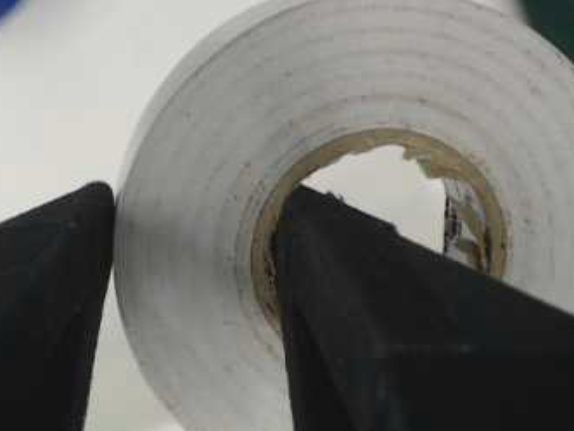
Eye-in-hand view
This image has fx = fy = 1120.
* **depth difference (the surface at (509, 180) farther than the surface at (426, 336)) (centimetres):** 5.7
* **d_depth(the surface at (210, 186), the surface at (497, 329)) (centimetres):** 5.0
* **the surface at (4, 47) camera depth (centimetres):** 29.5
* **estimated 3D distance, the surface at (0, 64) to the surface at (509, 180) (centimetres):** 18.1
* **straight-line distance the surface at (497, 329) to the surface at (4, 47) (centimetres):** 22.5
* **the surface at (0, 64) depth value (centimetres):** 29.5
